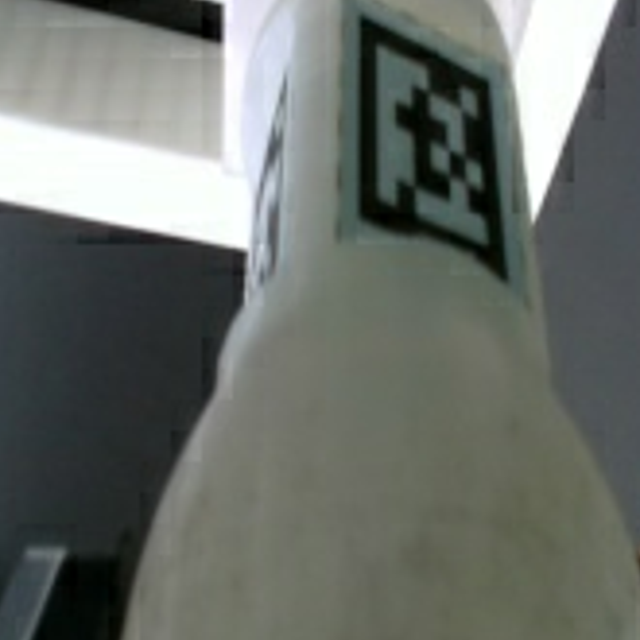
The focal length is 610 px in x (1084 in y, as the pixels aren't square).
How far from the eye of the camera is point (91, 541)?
13.66 inches

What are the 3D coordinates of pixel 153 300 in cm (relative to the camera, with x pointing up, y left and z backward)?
(0.5, 6.8, -25.1)

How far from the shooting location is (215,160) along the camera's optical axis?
0.177 meters

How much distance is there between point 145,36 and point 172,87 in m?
0.015

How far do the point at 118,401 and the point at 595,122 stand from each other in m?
0.210

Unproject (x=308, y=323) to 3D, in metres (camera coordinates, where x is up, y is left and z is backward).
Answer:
(0.000, 0.001, -0.074)

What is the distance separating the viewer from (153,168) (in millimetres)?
178

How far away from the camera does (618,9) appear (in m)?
0.182

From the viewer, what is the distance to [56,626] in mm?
87

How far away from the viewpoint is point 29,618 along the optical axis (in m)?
0.086

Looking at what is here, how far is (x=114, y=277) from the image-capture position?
245 millimetres

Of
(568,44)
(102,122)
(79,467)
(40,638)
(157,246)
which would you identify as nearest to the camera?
(40,638)

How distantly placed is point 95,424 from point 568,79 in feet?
0.745

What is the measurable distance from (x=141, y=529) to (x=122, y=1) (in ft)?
0.648

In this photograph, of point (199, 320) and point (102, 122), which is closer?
point (102, 122)

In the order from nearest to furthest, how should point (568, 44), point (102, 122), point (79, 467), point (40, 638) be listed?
1. point (40, 638)
2. point (568, 44)
3. point (102, 122)
4. point (79, 467)

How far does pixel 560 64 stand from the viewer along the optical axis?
15.5 cm

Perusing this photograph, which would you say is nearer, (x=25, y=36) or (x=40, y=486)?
(x=25, y=36)

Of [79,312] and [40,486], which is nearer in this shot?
[79,312]

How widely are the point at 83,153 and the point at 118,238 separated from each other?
0.202ft

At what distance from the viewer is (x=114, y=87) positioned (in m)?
0.180

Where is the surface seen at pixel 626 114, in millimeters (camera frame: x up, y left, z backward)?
(38, -102, -200)
